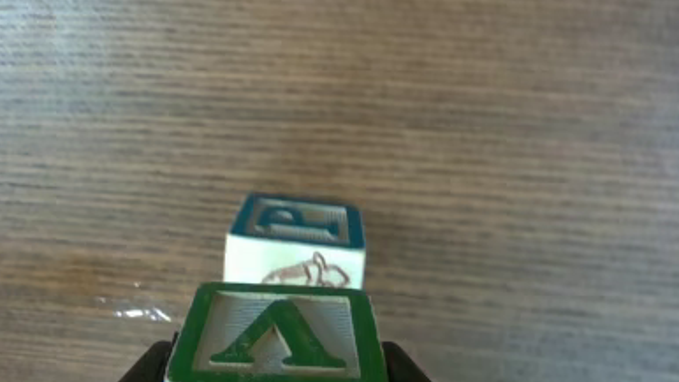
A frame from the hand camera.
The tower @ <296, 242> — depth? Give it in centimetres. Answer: Close to 12.5 centimetres.
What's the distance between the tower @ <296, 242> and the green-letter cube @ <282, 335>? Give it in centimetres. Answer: About 3.7 centimetres.
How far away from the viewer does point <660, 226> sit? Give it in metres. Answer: 0.151 metres.
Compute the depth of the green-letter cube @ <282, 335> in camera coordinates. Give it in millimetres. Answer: The green-letter cube @ <282, 335> sits about 89 millimetres away.
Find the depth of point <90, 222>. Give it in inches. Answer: 5.9 inches from the camera.
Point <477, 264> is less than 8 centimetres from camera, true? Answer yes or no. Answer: no
